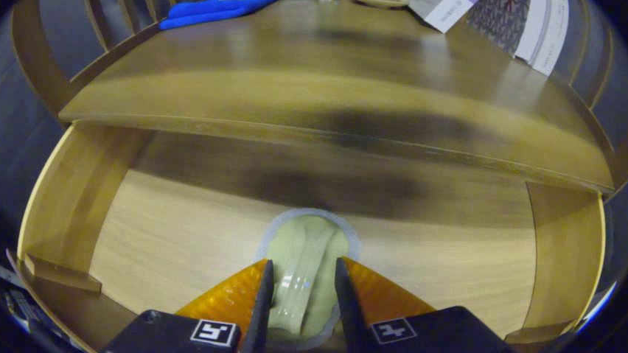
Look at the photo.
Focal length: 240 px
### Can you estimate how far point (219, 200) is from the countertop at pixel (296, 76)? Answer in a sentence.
It's about 0.146 metres.

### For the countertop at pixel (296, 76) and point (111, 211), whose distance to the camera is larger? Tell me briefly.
Point (111, 211), by depth.

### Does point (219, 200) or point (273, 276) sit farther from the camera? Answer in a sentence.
Point (219, 200) is farther.

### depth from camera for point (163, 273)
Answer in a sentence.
Point (163, 273) sits about 0.167 metres away.

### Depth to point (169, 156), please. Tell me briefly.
0.238 metres, roughly.

